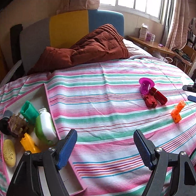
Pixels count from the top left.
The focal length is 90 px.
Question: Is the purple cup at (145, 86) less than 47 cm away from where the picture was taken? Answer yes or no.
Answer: yes

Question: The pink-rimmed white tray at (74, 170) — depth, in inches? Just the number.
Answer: 4.3

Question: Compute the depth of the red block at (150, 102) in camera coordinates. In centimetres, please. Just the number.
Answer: 23.9

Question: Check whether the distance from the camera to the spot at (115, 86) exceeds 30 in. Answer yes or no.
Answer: no

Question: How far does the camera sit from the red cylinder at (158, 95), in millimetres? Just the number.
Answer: 254

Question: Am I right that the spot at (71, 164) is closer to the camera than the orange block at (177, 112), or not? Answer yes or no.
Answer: yes

